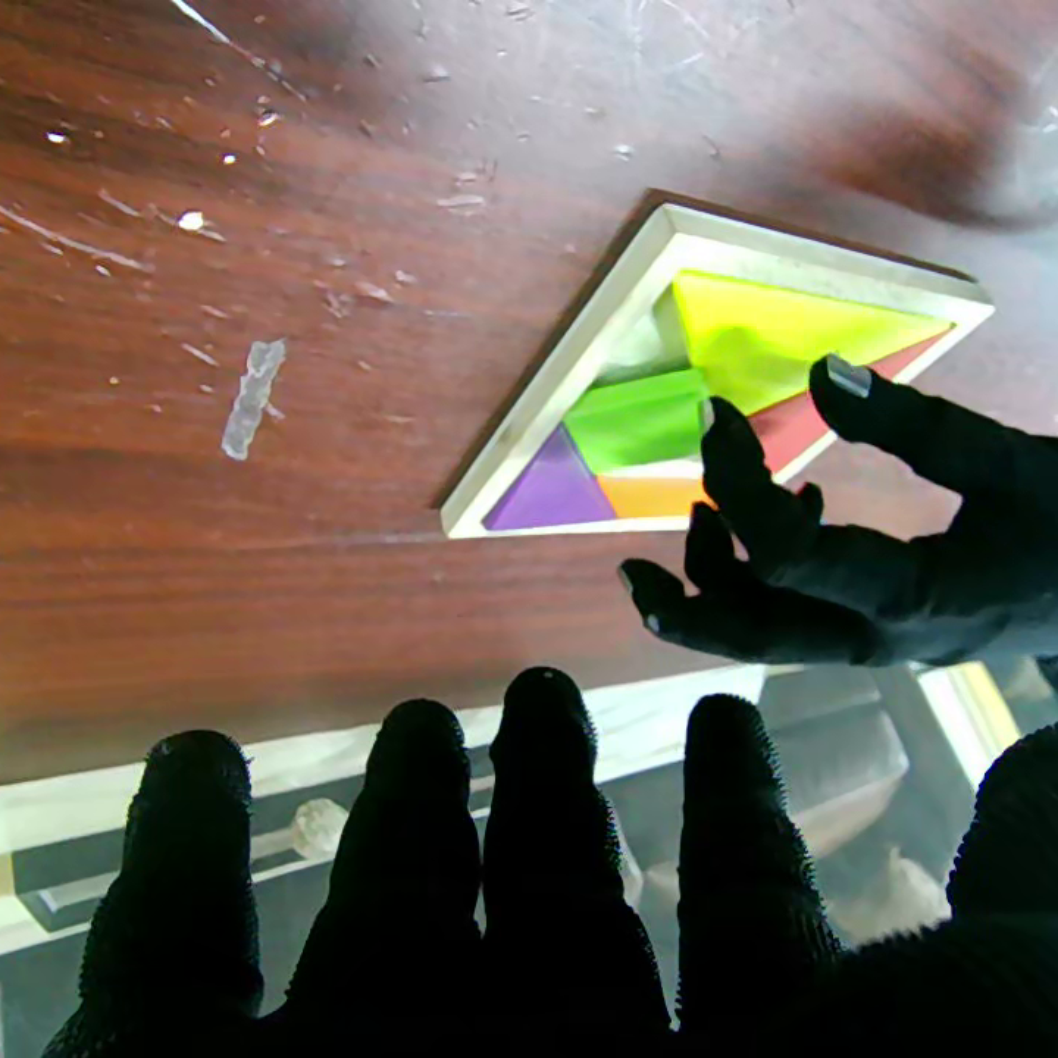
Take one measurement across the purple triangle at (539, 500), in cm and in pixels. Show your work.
Physical size ≈ 4.8 cm
Endpoints: (492, 530), (589, 470)
Apparent size = sqrt((589 - 492)^2 + (530 - 470)^2) = 114 px
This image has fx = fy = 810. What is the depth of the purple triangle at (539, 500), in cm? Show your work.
Distance = focal length * physical size / apparent size = 810 * 4.8 / 114 = 34.1 cm
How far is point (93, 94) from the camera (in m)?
0.146
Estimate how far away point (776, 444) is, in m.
0.357
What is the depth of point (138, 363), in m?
0.208
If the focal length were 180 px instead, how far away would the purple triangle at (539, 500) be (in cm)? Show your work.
Distance = focal length * physical size / apparent size = 180 * 4.8 / 114 = 7.6 cm
